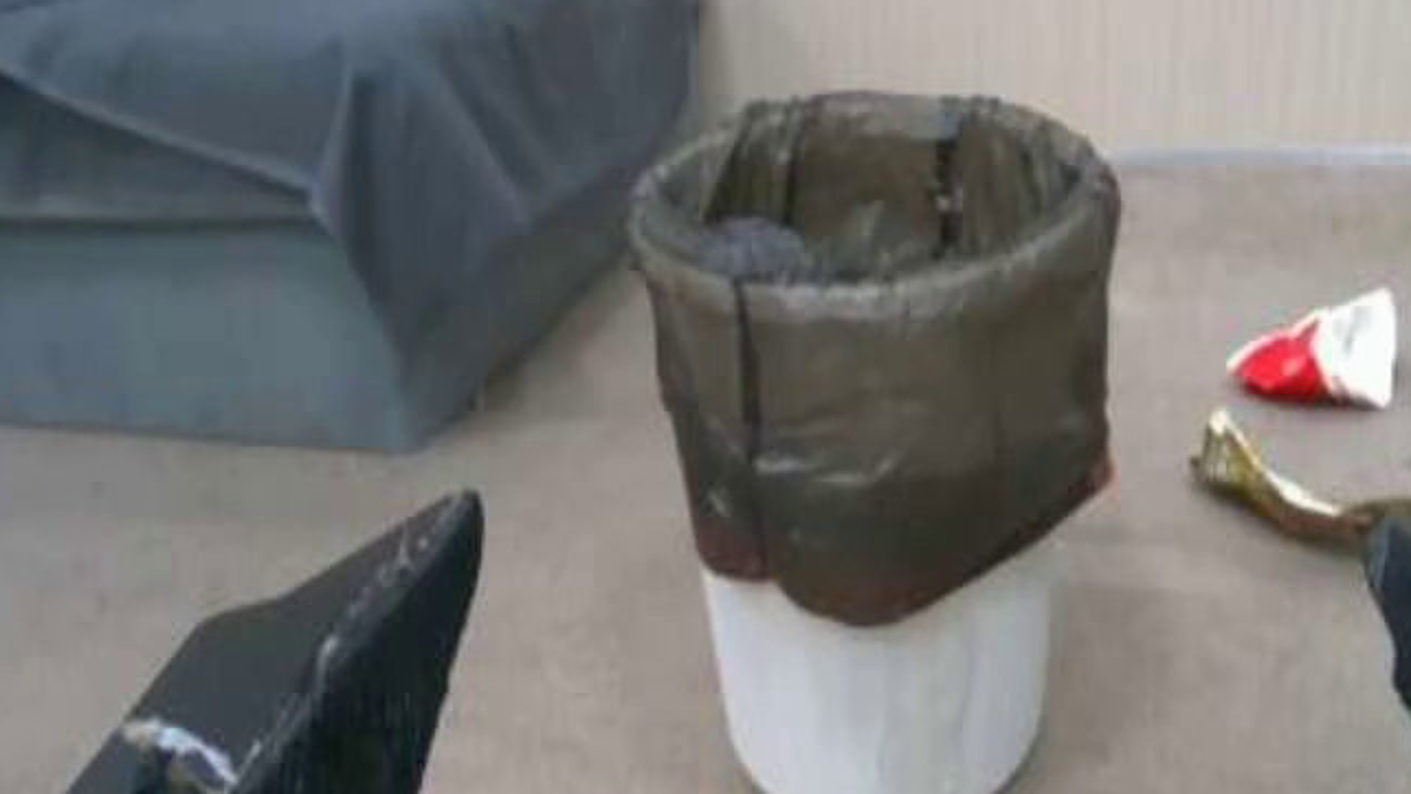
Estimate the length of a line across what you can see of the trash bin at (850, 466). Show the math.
Physical span ≈ 21.8 cm
Edge pixels: (682, 466), (1108, 466)
Apparent span = 1108 − 682 = 426 px
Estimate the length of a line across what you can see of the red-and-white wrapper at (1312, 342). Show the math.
Physical span ≈ 11.3 cm
Edge pixels: (1260, 338), (1393, 349)
Apparent span = √((1393 − 1260)² + (349 − 338)²) = 133 px
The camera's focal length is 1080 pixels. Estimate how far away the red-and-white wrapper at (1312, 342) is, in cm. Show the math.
Depth = focal length × physical span / apparent span = 1080 × 11.3 / 133 = 91.8 cm
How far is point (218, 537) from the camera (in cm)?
92.5
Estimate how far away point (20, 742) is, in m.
0.73
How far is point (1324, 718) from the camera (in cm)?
63.8
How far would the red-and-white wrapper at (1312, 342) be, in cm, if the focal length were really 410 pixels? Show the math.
Depth = focal length × physical span / apparent span = 410 × 11.3 / 133 = 34.8 cm
